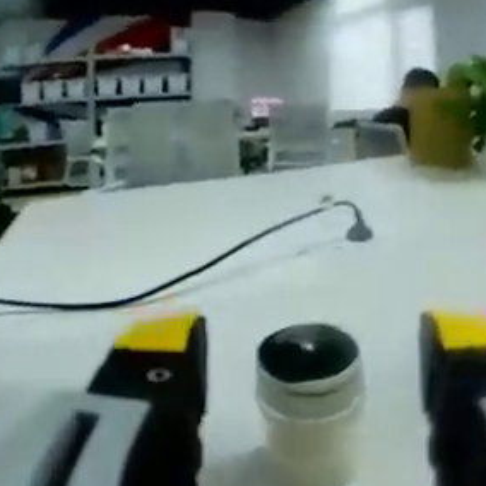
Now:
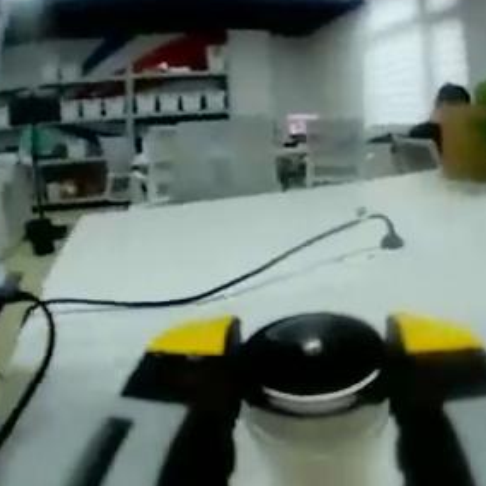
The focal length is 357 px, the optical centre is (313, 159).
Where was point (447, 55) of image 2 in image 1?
[416, 42]
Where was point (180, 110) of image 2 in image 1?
[141, 92]
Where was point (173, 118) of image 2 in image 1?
[133, 101]
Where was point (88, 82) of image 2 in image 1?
[50, 64]
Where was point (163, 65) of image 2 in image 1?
[126, 47]
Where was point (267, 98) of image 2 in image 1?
[230, 81]
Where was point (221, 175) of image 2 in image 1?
[181, 159]
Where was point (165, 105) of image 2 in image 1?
[126, 87]
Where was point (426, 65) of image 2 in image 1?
[394, 51]
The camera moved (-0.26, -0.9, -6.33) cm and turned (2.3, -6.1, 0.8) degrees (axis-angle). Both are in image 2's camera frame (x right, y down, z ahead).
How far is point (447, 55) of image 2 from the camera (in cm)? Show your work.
Same point in image 1: (416, 42)
Lens distortion: too large to triangulate
Depth ≈ 327.5 cm
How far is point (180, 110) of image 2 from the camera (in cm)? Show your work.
Same point in image 1: (141, 92)
Lens distortion: too large to triangulate
Depth ≈ 475.5 cm
